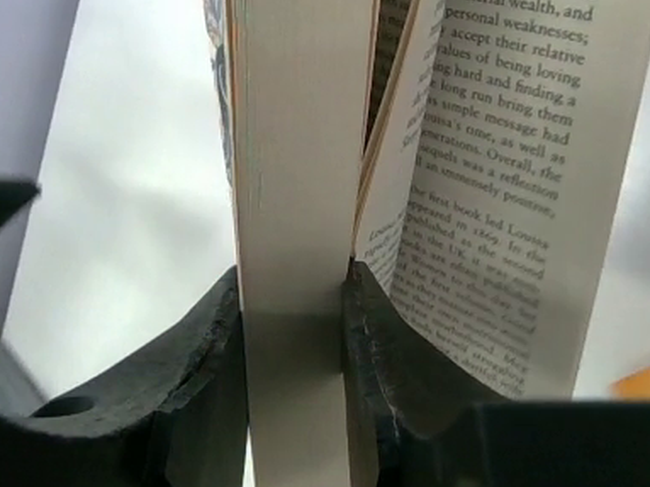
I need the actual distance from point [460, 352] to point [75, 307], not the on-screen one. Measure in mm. From point [460, 352] to point [75, 307] it is 625 mm.
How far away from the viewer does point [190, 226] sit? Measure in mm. The distance from the camera to point [190, 226] is 586 mm.
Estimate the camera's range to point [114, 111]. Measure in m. The distance from the camera to point [114, 111] is 0.696 m.
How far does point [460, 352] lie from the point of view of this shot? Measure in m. The camera sees point [460, 352] at a depth of 0.187 m.
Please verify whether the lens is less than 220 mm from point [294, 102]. Yes
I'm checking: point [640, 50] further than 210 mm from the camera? No
